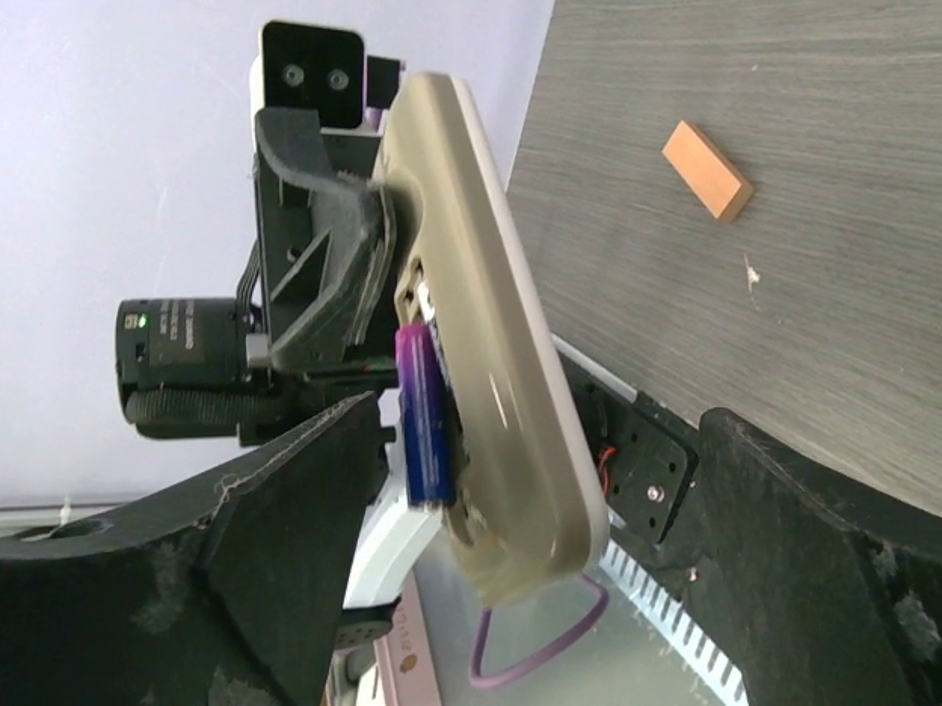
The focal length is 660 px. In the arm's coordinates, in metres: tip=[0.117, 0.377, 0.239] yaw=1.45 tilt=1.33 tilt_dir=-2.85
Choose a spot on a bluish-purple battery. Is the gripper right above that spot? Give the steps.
Bluish-purple battery: pixel (420, 412)
Spot straight below the gripper: (535, 419)
Offset right in the picture ≈ -0.012 m
Offset up in the picture ≈ 0.001 m
Picture right, in the arm's axes = (cos(yaw), sin(yaw)) = (cos(1.45), sin(1.45)) = (0.121, 0.993)
Picture up, in the arm's axes = (-sin(yaw), cos(yaw)) = (-0.993, 0.121)
Move = offset right * picture right + offset up * picture up = -0.012 * (0.121, 0.993) + 0.001 * (-0.993, 0.121) = (-0.002, -0.012) m
Target = tip + move = (0.117, 0.377) + (-0.002, -0.012) = (0.115, 0.365) m
Distance to move = sqrt((-0.002)^2 + (-0.012)^2) = 0.012 m
Lined up (within 0.02 m)? 0.012 < 0.02, so yes
